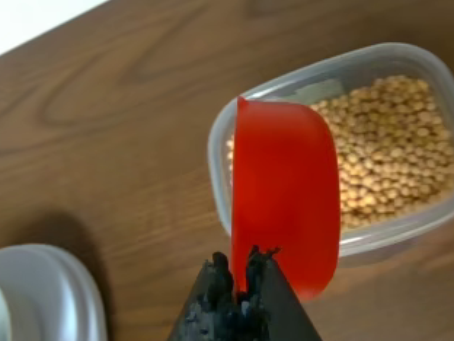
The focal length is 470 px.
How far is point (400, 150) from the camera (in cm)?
29.6
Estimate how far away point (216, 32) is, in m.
0.45
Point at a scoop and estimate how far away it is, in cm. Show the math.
Position in the image: (284, 177)
Edge pixels: (233, 197), (338, 199)
Apparent size = √((338 − 233)² + (199 − 197)²) = 105 px
True size ≈ 2.5 cm
Depth = focal length × true size / apparent size = 470 × 2.5 / 105 = 11.2 cm
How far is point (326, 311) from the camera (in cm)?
32.6
